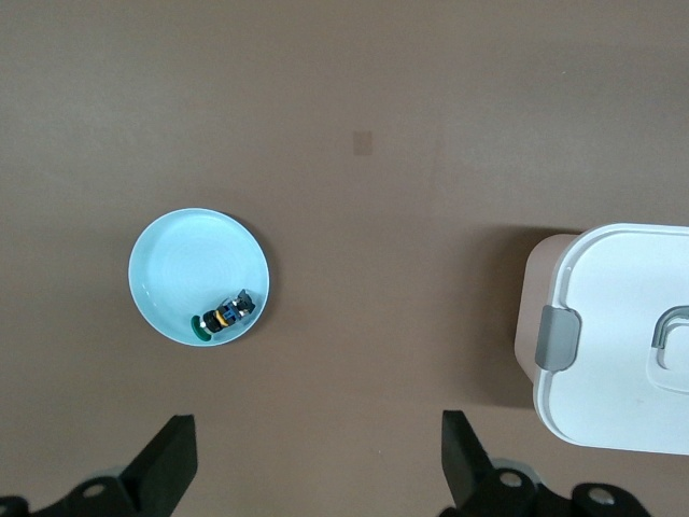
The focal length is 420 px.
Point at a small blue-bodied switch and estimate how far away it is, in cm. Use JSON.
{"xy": [228, 313], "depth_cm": 52.9}
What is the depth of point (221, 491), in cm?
61.1
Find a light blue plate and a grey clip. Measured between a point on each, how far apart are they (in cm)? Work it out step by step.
Light blue plate: pixel (184, 252), depth ≈ 55.1 cm
Grey clip: pixel (558, 336), depth ≈ 41.3 cm
Difference across the image ≈ 43.4 cm
Depth difference = 55.1 − 41.3 = 13.8 cm
Distance = √(difference across the image² + depth difference²) = √(43.4² + 13.8²) = 45.5 cm
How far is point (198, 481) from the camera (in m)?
0.609
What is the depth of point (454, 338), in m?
0.570
